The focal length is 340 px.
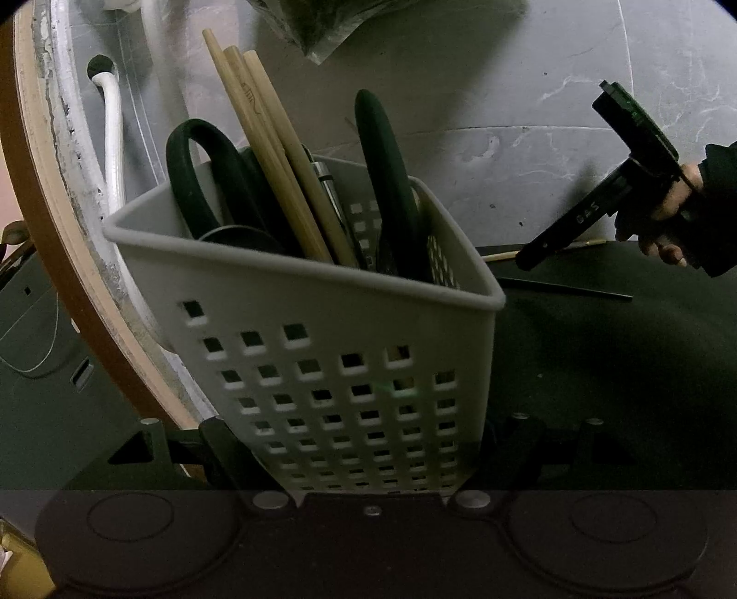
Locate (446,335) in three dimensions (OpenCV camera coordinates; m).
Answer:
(0.015, 0.005, 0.067)

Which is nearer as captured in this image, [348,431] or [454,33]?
[348,431]

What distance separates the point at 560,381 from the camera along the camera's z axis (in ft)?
0.694

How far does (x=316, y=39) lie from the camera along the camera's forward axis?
201 millimetres

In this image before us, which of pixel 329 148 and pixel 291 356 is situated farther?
pixel 329 148

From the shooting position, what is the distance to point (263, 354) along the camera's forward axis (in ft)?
0.231

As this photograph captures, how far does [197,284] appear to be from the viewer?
0.061 metres

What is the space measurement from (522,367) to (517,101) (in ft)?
0.903

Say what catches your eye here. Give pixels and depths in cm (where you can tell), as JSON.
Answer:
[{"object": "grey perforated basket", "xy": [323, 369], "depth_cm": 7.3}, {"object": "dark green handle", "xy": [387, 161]}, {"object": "thin dark stick", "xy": [567, 290], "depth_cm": 28.8}]

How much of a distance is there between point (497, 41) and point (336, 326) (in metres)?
0.365

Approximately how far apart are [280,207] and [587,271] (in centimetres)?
32.9

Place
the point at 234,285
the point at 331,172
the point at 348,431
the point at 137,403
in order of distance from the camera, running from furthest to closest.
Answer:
the point at 137,403 > the point at 331,172 > the point at 348,431 > the point at 234,285

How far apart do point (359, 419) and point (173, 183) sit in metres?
0.084

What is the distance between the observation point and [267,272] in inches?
2.34

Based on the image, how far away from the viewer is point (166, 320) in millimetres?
66

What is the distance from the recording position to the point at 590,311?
0.854ft

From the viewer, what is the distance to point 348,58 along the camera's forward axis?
0.947 feet

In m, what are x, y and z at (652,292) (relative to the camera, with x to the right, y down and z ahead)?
(0.283, -0.020, 0.257)
